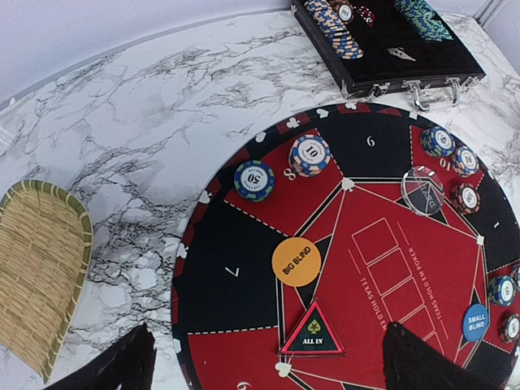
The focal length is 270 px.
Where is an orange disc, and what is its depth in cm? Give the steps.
Location: (296, 257)
Opposite edges: (272, 262), (321, 262)
Size in pixels = 321 - 272 = 49 px
True size ≈ 4.8 cm
Depth = focal length * true size / size in pixels = 270 * 4.8 / 49 = 26.4 cm
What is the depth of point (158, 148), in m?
0.296
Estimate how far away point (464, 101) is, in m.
0.352
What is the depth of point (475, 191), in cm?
28.2
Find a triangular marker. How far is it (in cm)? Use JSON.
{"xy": [313, 337], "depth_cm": 24.1}
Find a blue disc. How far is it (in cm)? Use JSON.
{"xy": [475, 324], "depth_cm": 24.5}
